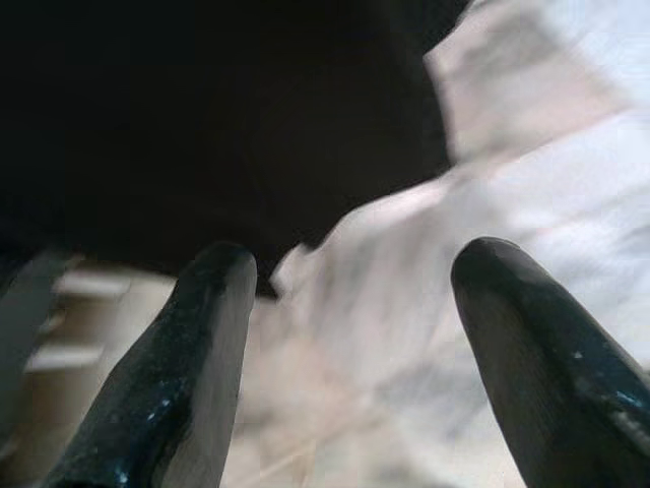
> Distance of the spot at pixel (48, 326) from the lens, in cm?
Approximately 82.2 cm.
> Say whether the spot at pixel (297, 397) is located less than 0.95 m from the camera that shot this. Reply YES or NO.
YES.
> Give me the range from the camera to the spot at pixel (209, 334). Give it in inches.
The depth is 2.5 in.
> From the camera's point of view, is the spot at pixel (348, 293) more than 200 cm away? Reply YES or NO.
NO.
